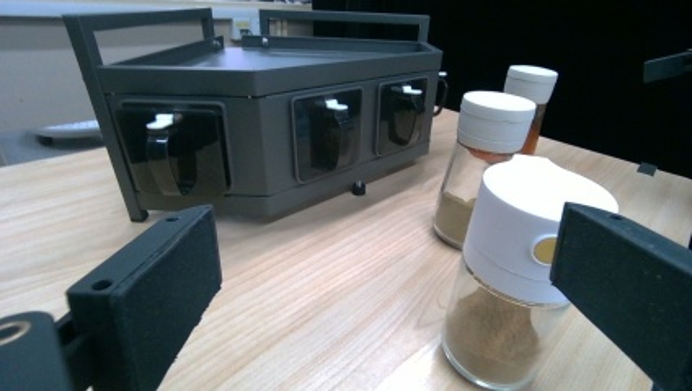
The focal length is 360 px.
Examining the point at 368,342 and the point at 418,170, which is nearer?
the point at 368,342

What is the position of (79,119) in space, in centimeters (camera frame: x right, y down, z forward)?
(-106.2, -30.7, 139.9)

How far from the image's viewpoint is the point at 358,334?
0.234 meters

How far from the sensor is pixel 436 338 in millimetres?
236

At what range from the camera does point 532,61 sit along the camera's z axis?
3.242 ft

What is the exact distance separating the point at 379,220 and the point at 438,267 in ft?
0.285

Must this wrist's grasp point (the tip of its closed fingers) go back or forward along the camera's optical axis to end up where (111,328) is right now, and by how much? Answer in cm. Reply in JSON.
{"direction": "back", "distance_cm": 5.6}

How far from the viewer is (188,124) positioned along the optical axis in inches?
10.79

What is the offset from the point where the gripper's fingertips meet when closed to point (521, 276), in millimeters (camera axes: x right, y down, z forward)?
(75, 31, 58)

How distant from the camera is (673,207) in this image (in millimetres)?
421

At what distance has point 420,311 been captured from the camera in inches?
10.06

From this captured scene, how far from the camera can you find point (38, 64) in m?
1.250

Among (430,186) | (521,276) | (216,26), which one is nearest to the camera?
(521,276)

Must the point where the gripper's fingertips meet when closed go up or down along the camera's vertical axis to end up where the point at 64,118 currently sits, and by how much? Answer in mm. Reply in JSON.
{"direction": "up", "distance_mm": 314}

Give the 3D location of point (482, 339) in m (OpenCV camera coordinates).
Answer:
(0.076, 0.080, 0.198)

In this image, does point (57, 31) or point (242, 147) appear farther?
point (57, 31)

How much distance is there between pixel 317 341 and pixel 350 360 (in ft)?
0.084

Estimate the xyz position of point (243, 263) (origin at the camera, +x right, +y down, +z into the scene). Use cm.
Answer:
(-8.5, 5.5, 29.4)

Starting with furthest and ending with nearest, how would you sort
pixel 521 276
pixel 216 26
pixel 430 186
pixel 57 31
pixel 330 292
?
pixel 216 26 > pixel 57 31 > pixel 430 186 > pixel 330 292 > pixel 521 276

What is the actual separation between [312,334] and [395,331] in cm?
5.6

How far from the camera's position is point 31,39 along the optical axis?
1.212 m

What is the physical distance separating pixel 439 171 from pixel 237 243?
28.1 centimetres

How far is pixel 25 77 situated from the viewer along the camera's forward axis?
1.245m

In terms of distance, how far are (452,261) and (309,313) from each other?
133 millimetres

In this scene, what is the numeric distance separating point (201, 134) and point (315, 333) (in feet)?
0.570

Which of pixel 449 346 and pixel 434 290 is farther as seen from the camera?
pixel 434 290

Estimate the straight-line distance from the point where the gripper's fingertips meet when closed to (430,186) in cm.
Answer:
33.4
